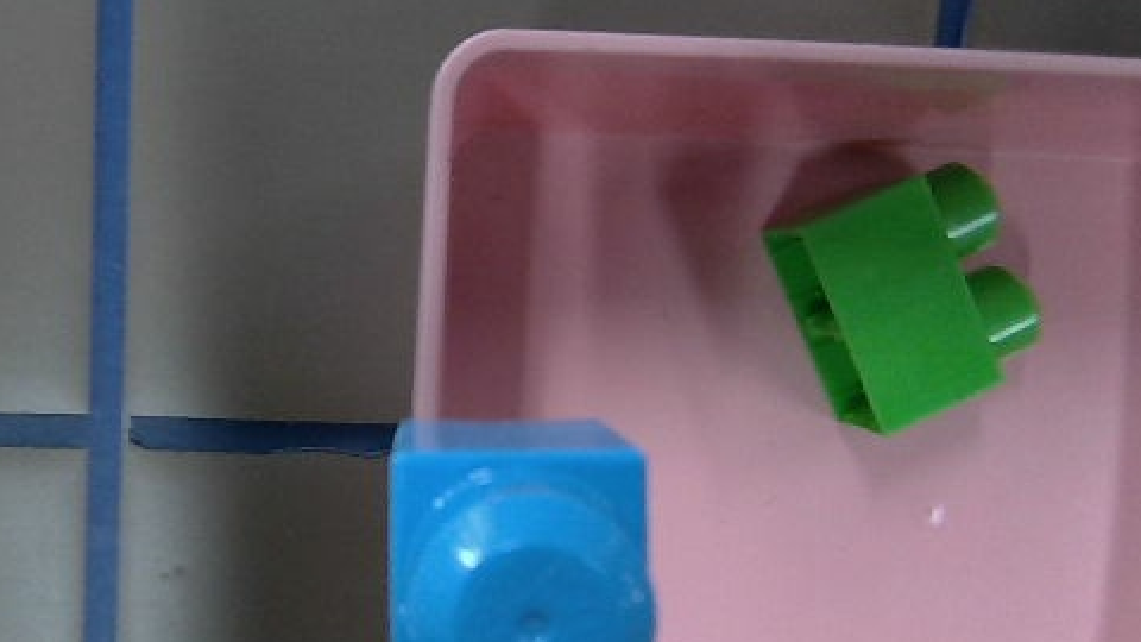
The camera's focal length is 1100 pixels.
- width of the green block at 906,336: 5.3 cm
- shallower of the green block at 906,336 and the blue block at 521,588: the blue block
